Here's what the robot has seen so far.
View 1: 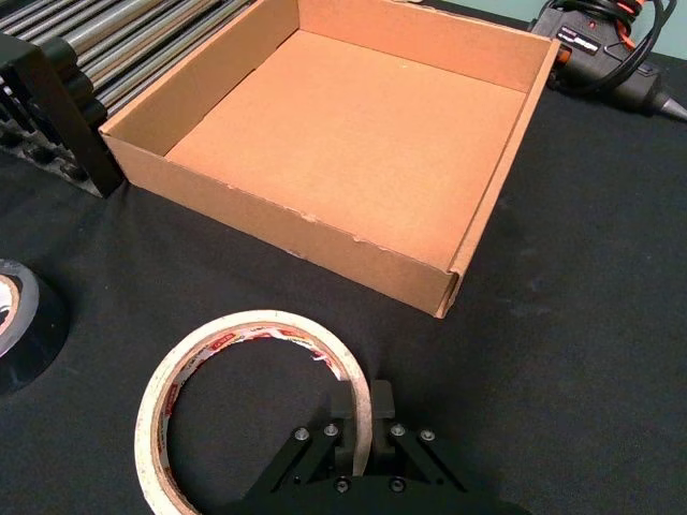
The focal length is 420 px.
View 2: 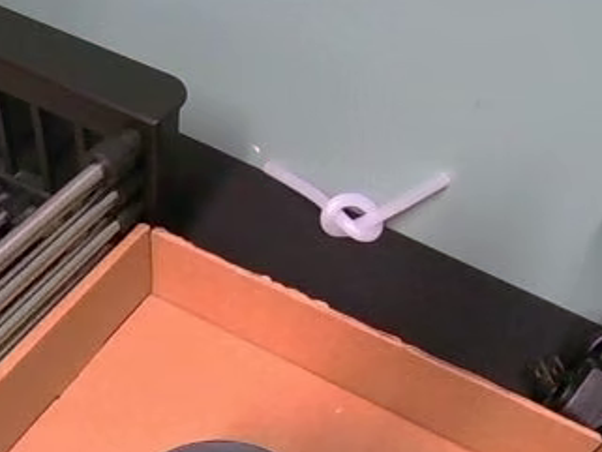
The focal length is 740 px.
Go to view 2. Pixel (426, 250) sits 369mm from the camera.
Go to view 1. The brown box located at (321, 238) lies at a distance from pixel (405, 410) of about 84mm.
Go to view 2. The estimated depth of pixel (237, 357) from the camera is 308mm.
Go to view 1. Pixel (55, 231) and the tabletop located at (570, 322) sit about 272mm from each other.
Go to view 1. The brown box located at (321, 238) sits 196mm from the camera.
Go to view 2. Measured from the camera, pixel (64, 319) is 268mm away.
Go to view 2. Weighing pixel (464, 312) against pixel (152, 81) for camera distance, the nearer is pixel (152, 81).
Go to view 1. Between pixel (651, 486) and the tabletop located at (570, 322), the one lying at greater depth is the tabletop located at (570, 322).
